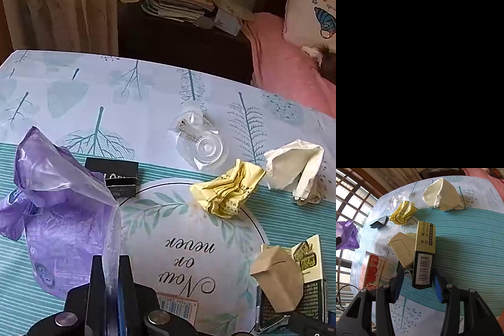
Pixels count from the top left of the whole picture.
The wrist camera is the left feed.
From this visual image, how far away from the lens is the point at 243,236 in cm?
29.5

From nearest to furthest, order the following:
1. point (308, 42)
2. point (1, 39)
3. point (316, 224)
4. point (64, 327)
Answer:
point (64, 327) < point (316, 224) < point (1, 39) < point (308, 42)

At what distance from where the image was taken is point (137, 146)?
338mm

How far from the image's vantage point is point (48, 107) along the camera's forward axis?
0.35 m

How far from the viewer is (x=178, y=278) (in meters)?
0.25

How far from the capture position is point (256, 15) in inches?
42.73

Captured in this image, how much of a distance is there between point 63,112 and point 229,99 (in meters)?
0.26

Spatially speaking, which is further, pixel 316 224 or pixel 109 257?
pixel 316 224

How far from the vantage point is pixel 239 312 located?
24.5 cm

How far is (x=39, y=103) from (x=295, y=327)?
1.363 ft

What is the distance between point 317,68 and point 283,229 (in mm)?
880

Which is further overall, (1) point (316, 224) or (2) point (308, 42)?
(2) point (308, 42)

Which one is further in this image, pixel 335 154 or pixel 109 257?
pixel 335 154

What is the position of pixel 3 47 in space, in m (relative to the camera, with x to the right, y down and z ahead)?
(-0.458, -0.375, 0.643)

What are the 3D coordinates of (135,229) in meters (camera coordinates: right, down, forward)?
(-0.033, 0.064, 0.276)

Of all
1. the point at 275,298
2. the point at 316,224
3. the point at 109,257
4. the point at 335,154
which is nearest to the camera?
the point at 109,257

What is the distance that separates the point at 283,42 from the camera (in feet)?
3.11

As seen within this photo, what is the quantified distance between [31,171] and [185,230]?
0.643 feet

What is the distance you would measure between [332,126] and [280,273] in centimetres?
37.8

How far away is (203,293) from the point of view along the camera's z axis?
0.822ft

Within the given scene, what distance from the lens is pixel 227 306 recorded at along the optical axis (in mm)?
247

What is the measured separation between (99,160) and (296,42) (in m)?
1.05

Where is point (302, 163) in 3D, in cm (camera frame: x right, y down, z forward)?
(17.0, -0.9, 31.5)
